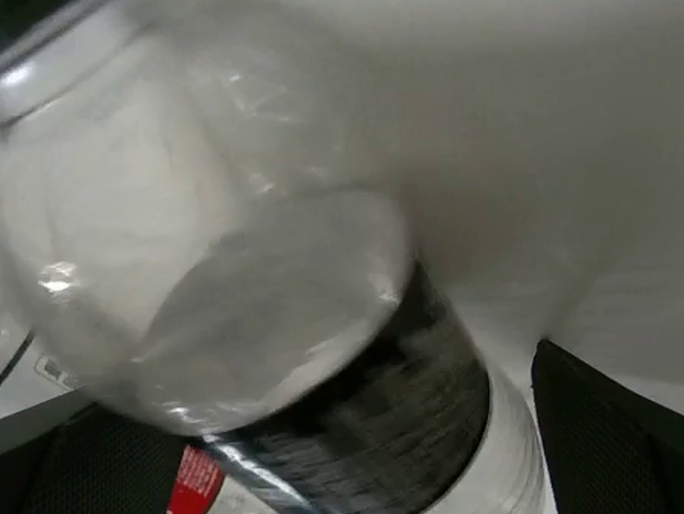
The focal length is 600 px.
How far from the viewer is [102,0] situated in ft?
0.324

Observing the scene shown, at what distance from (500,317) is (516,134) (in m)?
0.052

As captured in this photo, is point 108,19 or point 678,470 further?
point 108,19

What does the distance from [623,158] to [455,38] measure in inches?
1.30

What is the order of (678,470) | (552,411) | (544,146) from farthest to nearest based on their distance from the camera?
(552,411) → (544,146) → (678,470)

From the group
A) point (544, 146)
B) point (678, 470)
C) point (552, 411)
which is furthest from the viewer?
point (552, 411)

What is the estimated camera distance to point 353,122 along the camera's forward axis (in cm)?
10.5

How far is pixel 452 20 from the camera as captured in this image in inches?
3.35

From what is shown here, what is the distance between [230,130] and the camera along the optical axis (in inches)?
4.15

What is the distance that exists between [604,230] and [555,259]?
0.012 m

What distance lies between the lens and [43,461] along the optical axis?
84mm

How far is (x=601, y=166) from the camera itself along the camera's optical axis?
95mm

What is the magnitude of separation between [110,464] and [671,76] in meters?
0.107

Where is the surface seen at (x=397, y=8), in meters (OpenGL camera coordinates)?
(0.008, 0.036, -0.086)

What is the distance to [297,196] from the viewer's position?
107 millimetres

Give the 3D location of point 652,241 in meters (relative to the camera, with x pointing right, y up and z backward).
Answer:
(0.056, 0.003, -0.103)

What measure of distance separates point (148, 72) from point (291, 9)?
0.093ft

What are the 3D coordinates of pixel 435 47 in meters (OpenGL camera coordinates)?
(0.014, 0.031, -0.089)

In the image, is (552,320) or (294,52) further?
(552,320)

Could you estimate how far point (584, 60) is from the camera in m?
0.082

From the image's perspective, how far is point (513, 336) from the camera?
5.47 inches

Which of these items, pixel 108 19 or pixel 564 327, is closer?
pixel 108 19

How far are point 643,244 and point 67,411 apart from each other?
0.337 ft
